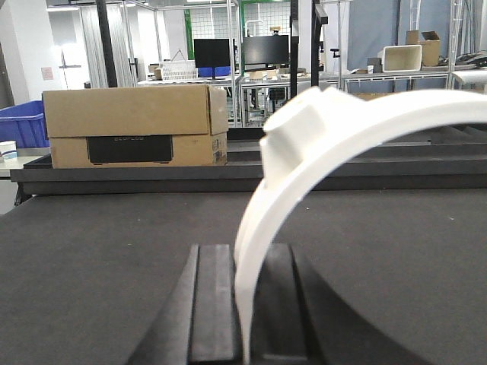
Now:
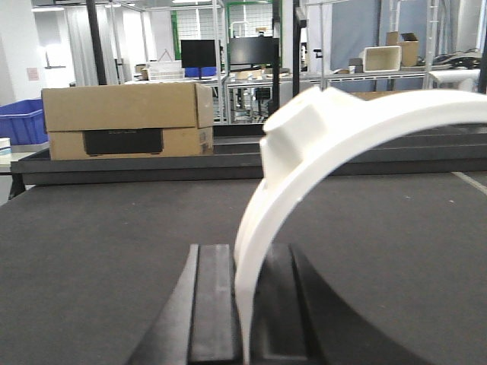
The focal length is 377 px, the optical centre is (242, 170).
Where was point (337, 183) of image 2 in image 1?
[365, 198]
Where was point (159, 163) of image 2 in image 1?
[168, 172]
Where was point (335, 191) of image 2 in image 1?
[364, 208]
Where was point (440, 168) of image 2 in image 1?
[482, 182]
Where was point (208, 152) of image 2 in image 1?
[222, 161]
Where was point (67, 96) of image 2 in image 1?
[69, 99]
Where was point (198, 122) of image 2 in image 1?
[211, 128]
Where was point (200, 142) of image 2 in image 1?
[213, 150]
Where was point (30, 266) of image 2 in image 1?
[20, 295]
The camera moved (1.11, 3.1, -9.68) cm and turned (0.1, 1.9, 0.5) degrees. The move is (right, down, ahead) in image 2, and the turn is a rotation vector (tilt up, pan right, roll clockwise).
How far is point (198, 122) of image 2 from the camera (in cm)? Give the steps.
In image 1: (211, 128)
Lens distortion: small
Corrected for the turn = (211, 128) rotated by (-0.1, -1.9, -0.5) degrees = (198, 129)
Disparity in y = 129 − 122 = 7 px, too small to triangulate
Depth by eye ≈ 109.8 cm
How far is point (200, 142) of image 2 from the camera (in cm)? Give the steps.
In image 1: (213, 150)
Lens distortion: small
Corrected for the turn = (213, 150) rotated by (-0.1, -1.9, -0.5) degrees = (200, 151)
Disparity in y = 151 − 142 = 9 px, too small to triangulate
Depth by eye ≈ 112.2 cm
